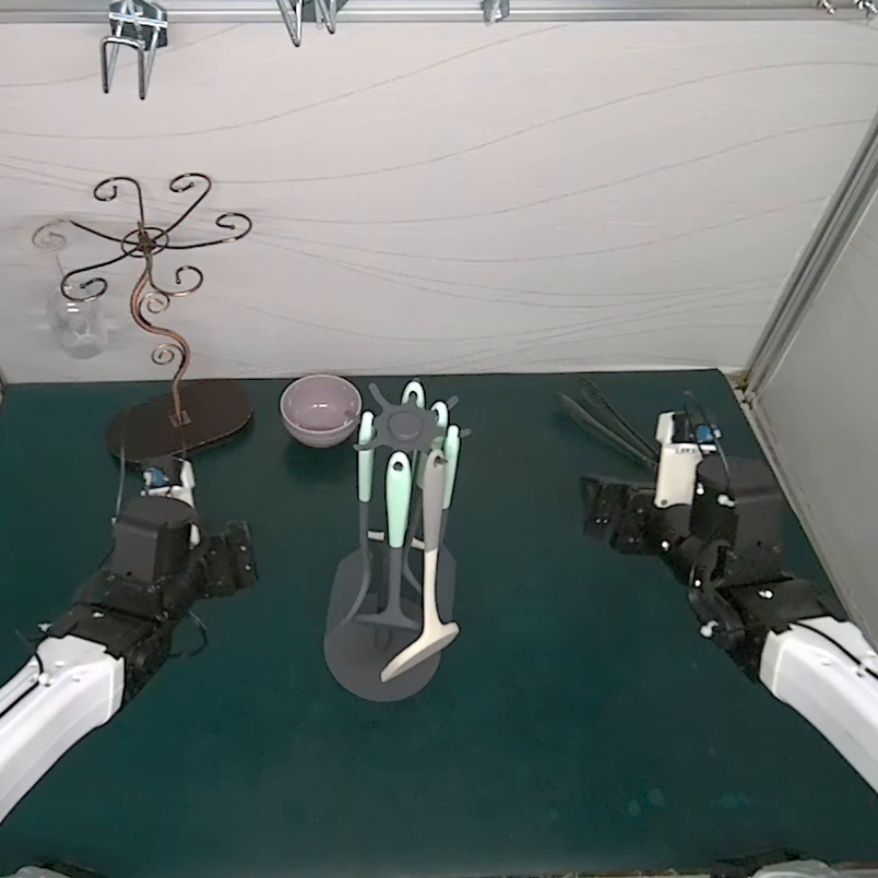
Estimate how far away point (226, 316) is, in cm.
120.5
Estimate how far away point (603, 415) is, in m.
1.187
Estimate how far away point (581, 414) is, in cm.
118.7
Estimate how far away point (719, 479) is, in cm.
65.6
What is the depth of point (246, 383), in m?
1.144
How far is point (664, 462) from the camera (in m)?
0.757
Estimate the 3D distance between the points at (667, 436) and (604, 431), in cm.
43.2
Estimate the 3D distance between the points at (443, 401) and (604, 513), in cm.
23.3
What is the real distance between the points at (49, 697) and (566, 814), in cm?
56.6
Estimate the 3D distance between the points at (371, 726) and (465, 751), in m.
0.106
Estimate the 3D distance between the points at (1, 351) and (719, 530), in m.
1.032
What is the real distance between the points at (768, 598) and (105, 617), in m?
0.524
